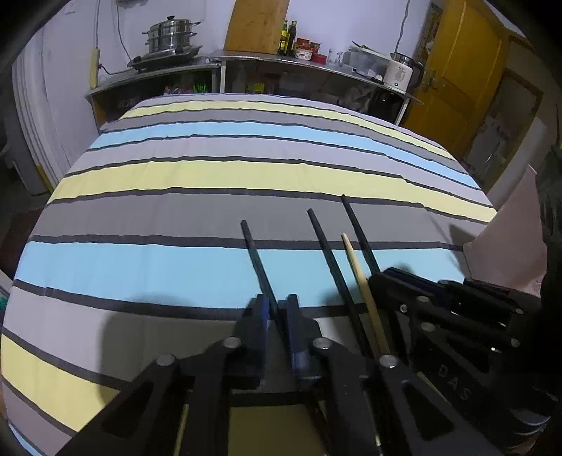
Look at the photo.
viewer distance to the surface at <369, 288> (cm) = 14.2
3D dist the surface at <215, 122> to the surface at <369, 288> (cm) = 27.2
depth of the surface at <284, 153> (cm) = 22.3
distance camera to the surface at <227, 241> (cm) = 14.9
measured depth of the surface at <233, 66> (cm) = 88.9
